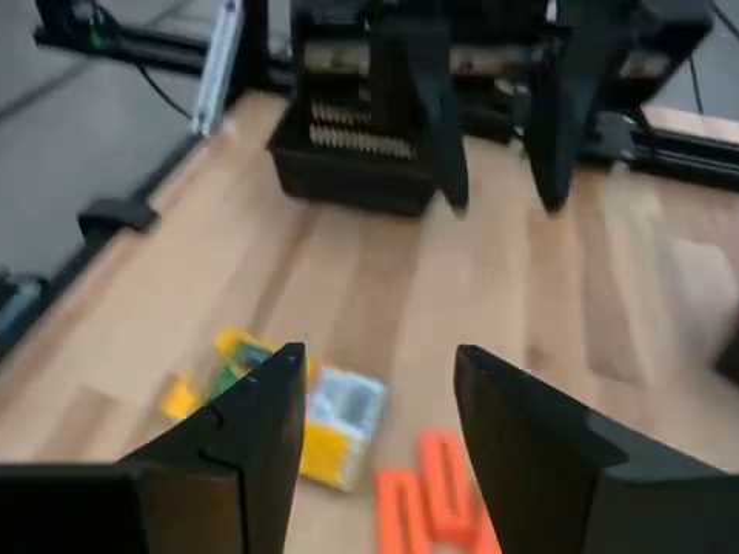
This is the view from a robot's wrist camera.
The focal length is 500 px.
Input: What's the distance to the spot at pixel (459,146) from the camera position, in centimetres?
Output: 20.4
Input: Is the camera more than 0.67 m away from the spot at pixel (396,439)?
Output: No.
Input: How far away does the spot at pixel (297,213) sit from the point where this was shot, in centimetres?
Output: 43.0
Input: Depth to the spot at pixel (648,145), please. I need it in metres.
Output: 0.551
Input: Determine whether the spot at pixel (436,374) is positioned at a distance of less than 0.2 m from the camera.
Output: No.
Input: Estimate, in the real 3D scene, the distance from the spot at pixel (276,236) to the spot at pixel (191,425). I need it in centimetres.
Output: 34.6
